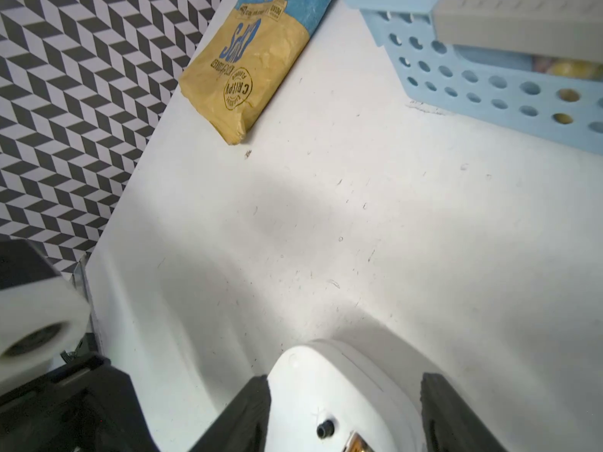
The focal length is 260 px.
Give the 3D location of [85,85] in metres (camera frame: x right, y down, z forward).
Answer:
(-0.348, -0.211, 0.469)

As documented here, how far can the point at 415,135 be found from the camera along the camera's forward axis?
0.179m

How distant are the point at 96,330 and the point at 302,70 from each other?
0.445 meters

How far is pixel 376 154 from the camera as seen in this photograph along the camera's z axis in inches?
7.68

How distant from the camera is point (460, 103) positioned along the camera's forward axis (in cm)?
14.7

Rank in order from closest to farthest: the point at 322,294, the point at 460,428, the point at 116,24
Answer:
the point at 460,428 → the point at 322,294 → the point at 116,24

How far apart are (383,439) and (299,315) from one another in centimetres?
9.7

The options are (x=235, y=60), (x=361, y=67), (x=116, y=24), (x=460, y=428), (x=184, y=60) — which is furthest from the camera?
(x=184, y=60)

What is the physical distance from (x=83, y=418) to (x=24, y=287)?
0.086 meters

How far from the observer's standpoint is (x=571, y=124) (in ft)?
0.344

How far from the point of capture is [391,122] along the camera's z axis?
0.196m

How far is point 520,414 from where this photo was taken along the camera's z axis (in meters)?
0.103

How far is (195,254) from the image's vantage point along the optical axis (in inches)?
12.04

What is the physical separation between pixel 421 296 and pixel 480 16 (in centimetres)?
12.3

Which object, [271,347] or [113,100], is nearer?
[271,347]

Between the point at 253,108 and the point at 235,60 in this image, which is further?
the point at 235,60

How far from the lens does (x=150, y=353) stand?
0.298 m

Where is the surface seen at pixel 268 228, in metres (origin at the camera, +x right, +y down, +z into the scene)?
(-0.029, 0.003, 0.245)

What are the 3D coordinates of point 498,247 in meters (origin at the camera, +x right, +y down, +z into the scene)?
(0.106, 0.011, 0.127)

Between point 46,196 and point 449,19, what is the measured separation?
633 mm

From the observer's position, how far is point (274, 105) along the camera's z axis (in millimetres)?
301

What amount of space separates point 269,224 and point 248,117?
0.415 ft

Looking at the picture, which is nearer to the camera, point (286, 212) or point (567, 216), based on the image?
point (567, 216)
